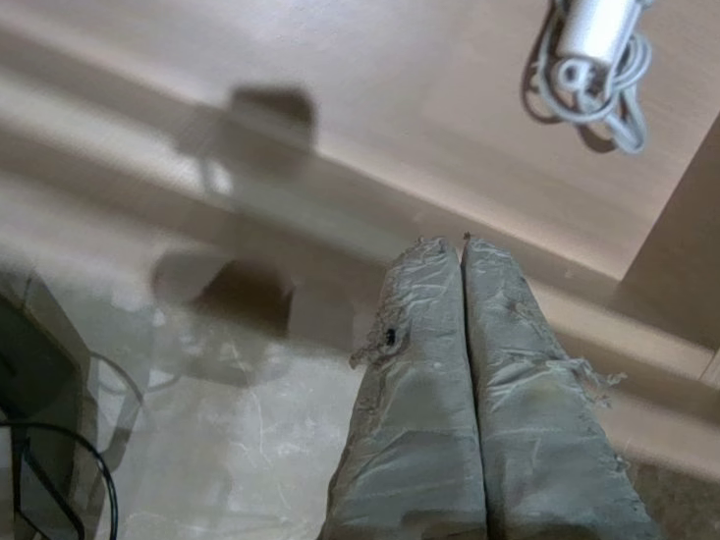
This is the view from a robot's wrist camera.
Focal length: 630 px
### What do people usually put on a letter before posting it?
A postage stamp

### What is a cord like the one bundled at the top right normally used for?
It is normally used to carry electrical power or signals to a device.

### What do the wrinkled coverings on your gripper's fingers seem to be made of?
They seem to be made of greyish tape or a similar thin, fraying material.

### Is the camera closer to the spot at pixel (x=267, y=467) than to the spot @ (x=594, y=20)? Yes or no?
No.

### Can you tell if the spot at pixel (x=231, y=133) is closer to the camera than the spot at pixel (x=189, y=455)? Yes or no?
Yes.

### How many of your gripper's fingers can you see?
I can see two fingers.

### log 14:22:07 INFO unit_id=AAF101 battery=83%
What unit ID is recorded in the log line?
AAF101

